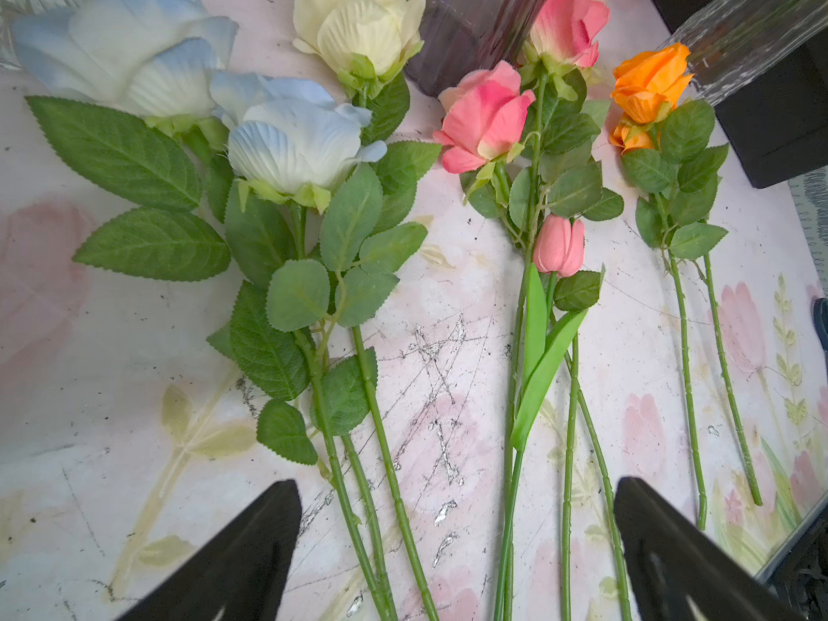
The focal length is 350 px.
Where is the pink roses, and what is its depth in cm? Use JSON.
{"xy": [483, 115], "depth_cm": 23.4}
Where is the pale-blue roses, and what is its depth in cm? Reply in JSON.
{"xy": [294, 140], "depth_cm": 15.8}
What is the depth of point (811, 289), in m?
0.508
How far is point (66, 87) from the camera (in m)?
0.150
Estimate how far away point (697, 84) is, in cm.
33.5
